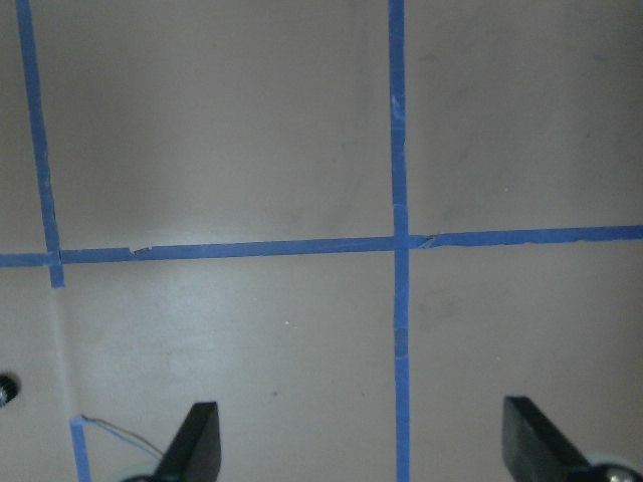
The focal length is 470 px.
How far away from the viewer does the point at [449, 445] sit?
35.0 centimeters

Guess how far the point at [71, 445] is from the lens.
35.8 centimeters

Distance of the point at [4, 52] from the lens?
31.1 centimeters

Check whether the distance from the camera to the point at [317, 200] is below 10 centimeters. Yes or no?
No

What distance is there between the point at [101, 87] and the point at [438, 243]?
25.2 centimeters

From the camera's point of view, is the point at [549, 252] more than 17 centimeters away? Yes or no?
Yes

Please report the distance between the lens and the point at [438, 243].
32.5 centimeters

